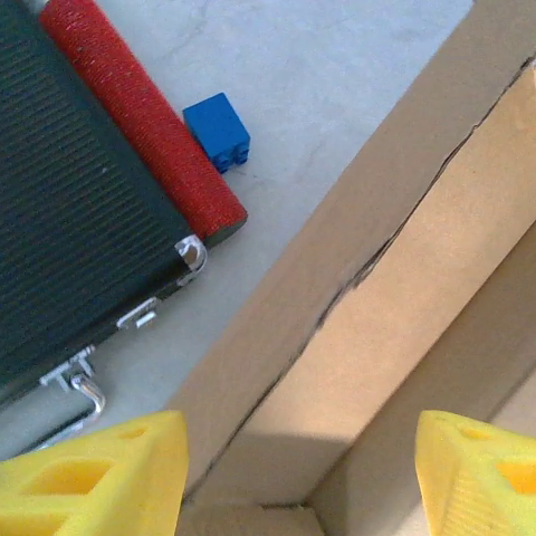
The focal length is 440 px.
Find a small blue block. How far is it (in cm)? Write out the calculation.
Position in the image: (218, 133)
Edges: (201, 101), (239, 164)
Apparent size = √((239 − 201)² + (164 − 101)²) = 74 px
Physical size ≈ 4.9 cm
Distance = focal length × physical size ÷ apparent size = 440 × 4.9 ÷ 74 = 29.1 cm
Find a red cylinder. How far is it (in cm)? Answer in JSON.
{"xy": [140, 112], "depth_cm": 27.8}
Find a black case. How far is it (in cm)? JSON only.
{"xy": [39, 201], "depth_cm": 23.4}
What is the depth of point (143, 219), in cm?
24.2
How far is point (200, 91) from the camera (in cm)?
33.0
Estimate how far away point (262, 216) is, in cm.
32.3
